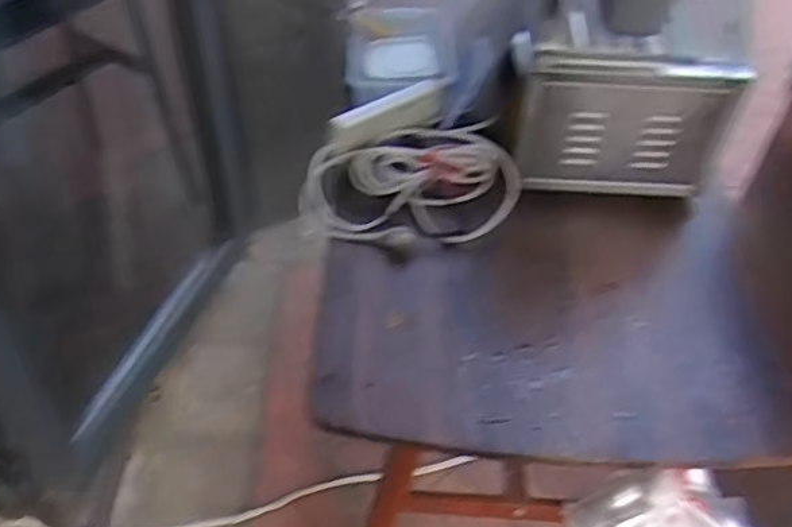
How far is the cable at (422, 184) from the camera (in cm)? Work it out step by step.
Edge pixels: (300, 199), (519, 176)
True size: about 33.4 cm
Size in the image = sqrt((519 - 300)^2 + (199 - 176)^2) = 220 px
Focal length: about 760 px
Depth = focal length * true size / size in the image = 760 * 33.4 / 220 = 115.4 cm
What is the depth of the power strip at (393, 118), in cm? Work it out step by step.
Edge pixels: (327, 141), (442, 95)
True size: about 19.3 cm
Size in the image = sqrt((442 - 327)^2 + (141 - 95)^2) = 124 px
Depth = focal length * true size / size in the image = 760 * 19.3 / 124 = 118.3 cm
